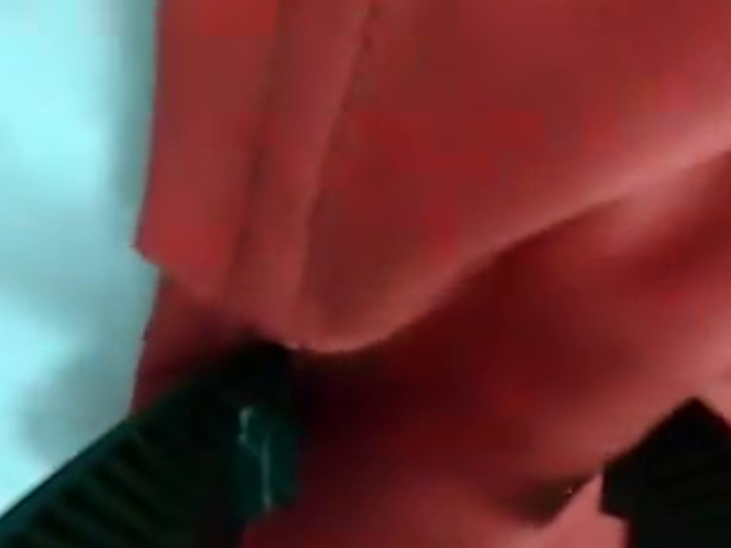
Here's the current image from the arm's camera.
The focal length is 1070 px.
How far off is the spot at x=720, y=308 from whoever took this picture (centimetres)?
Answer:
11.0
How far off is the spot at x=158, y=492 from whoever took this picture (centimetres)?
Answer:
10.4
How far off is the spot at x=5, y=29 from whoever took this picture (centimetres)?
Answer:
9.7
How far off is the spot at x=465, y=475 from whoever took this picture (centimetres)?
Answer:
12.3
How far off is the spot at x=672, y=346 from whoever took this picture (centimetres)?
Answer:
11.1
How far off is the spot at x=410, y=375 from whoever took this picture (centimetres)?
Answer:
12.5
